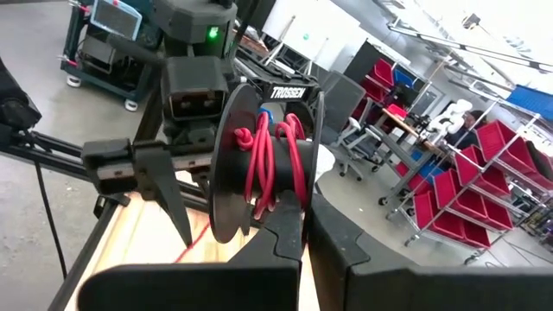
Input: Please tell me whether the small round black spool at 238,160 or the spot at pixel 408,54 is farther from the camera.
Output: the spot at pixel 408,54
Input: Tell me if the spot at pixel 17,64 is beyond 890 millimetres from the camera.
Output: yes
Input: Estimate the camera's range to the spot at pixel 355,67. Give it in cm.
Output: 471.3 centimetres
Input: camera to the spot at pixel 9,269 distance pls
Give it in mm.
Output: 1050 millimetres
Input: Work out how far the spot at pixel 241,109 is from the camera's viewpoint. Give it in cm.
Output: 12.4 centimetres
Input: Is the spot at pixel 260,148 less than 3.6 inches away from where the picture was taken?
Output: no
